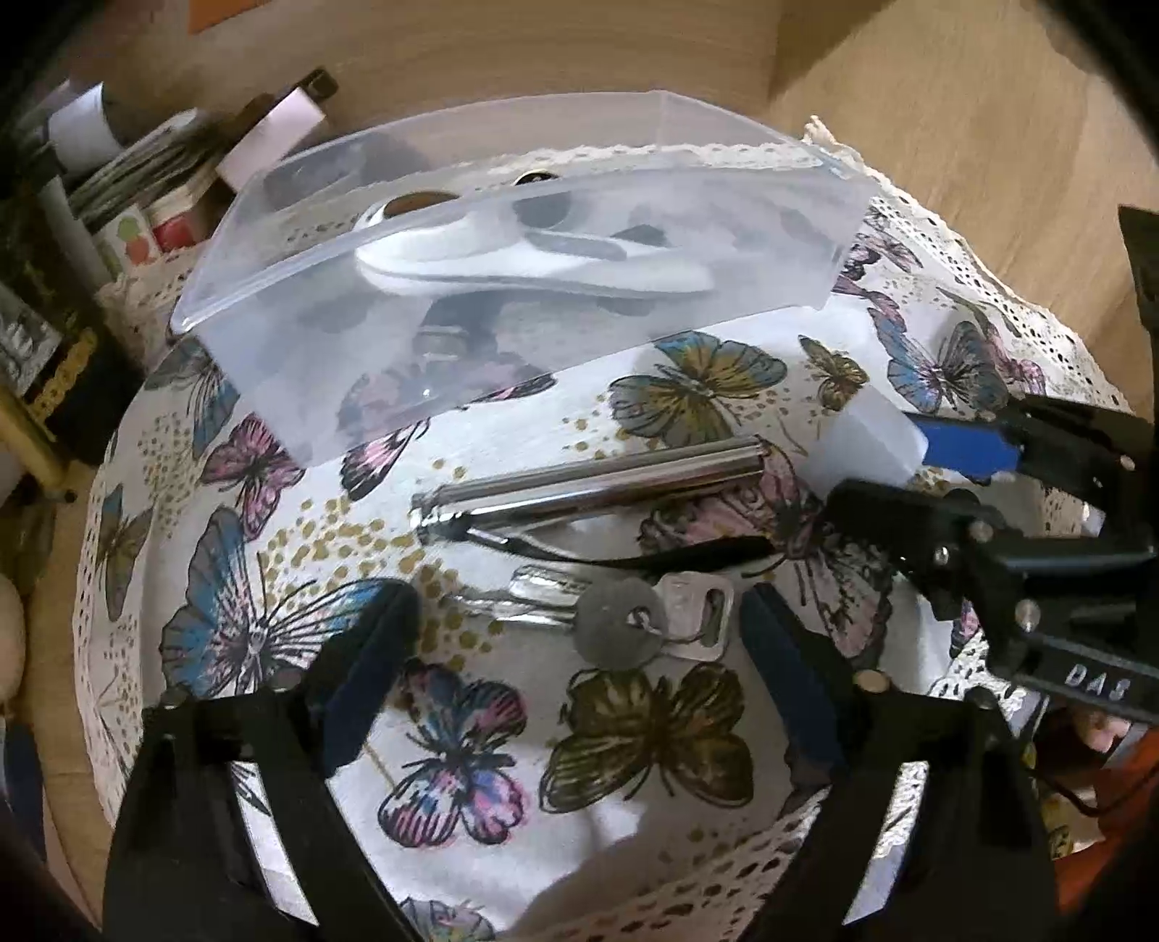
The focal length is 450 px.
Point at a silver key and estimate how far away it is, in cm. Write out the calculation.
Location: (621, 622)
Opposite edges: (574, 624), (667, 624)
Size in the image = 667 - 574 = 93 px
Real size: about 2.4 cm
Distance = focal length * real size / size in the image = 450 * 2.4 / 93 = 11.6 cm
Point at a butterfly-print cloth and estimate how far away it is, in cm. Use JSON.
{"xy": [521, 790], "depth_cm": 8.6}
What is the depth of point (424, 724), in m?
0.09
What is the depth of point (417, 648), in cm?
10.6
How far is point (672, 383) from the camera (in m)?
0.16
